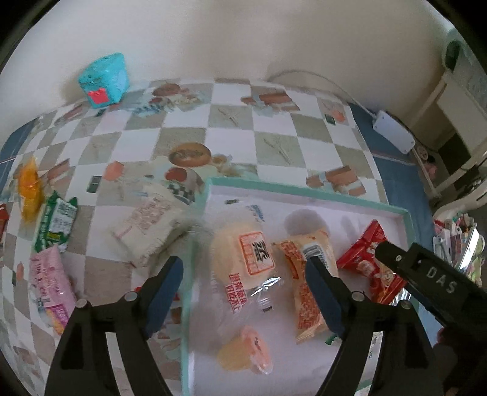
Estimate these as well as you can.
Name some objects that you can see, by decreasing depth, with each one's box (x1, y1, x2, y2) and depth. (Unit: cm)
1. white tray with green rim: [181, 178, 415, 396], 19.6 cm
2. white snack packet: [110, 183, 191, 268], 15.9 cm
3. orange snack packet: [274, 229, 338, 343], 15.1 cm
4. red snack packet: [336, 220, 406, 305], 13.7 cm
5. round plastic-wrapped bread: [211, 221, 275, 290], 13.0 cm

